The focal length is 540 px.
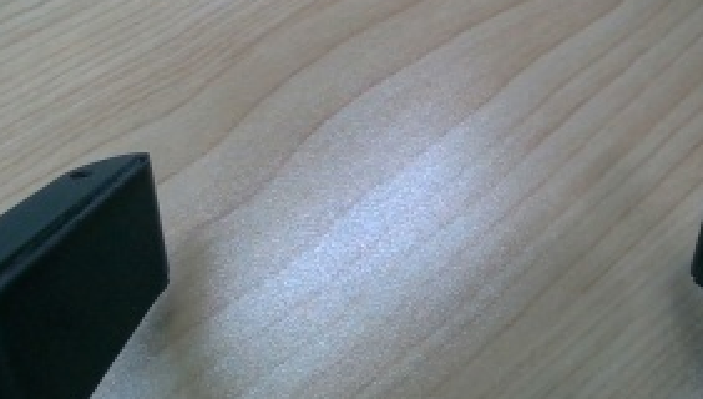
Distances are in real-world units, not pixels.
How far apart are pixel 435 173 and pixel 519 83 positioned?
0.101 ft

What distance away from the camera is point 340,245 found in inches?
4.20

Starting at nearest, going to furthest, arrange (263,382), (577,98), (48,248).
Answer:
(48,248)
(263,382)
(577,98)

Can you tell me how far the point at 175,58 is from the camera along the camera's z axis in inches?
4.89

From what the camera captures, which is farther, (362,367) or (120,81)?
(120,81)

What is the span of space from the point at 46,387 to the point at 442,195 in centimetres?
7.4

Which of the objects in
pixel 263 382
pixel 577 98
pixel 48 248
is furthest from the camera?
pixel 577 98

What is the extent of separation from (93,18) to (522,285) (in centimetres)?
11.3

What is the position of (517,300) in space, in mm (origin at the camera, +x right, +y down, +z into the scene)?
(32, 19, 102)

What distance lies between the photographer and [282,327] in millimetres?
101

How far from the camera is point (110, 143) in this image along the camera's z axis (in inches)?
4.57

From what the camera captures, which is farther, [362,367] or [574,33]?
[574,33]

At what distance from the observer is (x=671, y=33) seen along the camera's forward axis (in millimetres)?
125

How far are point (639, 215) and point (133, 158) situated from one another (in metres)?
0.096

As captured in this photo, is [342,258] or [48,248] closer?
[48,248]

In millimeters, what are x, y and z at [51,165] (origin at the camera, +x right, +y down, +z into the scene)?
(-61, -7, 114)

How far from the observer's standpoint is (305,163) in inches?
4.47

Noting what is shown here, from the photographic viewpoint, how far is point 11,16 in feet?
0.424

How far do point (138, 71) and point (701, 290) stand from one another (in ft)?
0.417

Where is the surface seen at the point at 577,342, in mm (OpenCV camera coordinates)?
(42, 27, 98)

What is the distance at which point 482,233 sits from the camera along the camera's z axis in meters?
0.107

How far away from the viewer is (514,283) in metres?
0.103

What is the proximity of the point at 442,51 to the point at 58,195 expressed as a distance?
0.085 m
